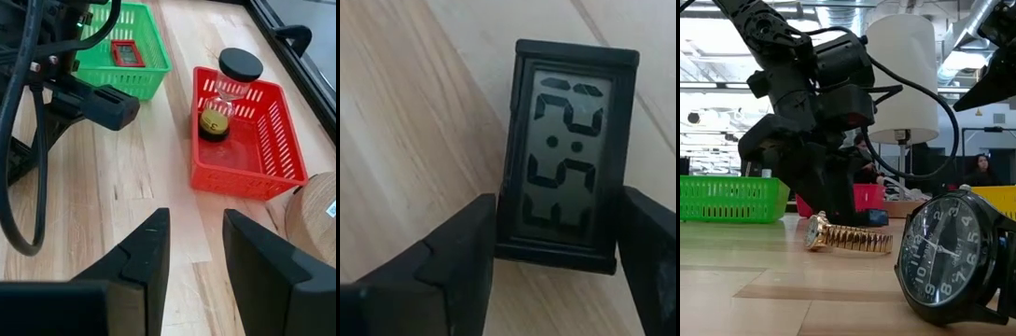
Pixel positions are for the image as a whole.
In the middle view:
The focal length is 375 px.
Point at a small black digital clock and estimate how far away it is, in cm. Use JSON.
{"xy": [569, 155], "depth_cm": 10.6}
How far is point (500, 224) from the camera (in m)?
0.105
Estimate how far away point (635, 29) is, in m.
0.131
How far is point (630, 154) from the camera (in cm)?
12.4
